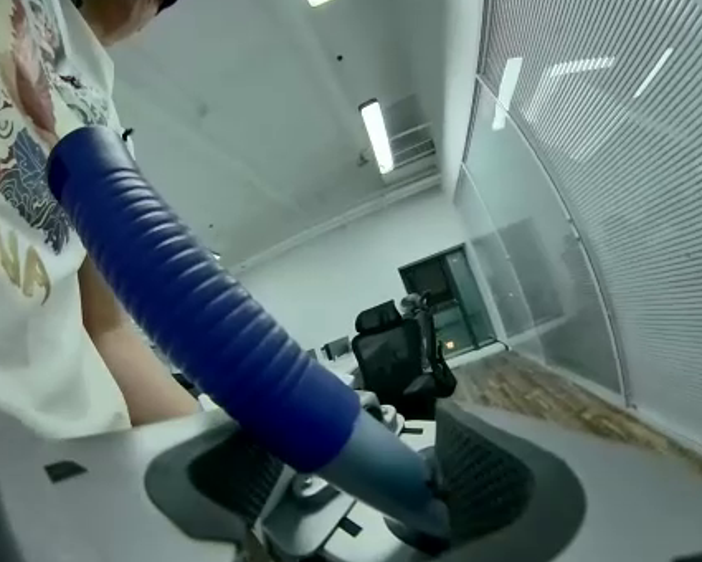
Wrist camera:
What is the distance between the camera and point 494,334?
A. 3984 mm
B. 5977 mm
A

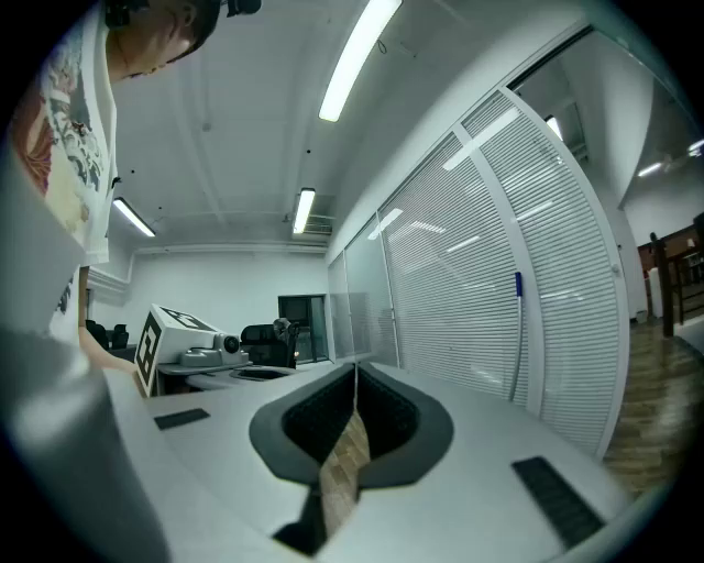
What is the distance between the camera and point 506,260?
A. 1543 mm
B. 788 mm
B

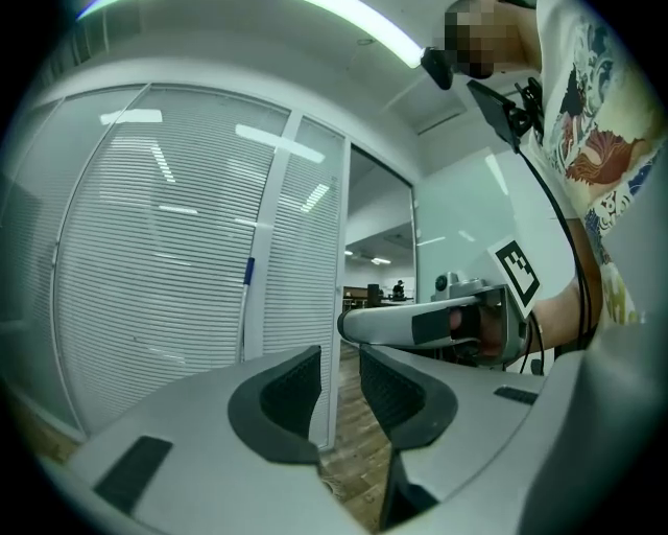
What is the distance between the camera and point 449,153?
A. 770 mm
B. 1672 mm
B

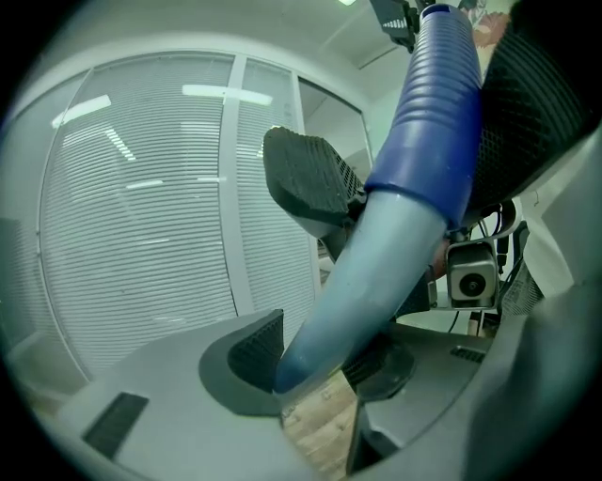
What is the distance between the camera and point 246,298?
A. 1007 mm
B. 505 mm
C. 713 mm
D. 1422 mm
C

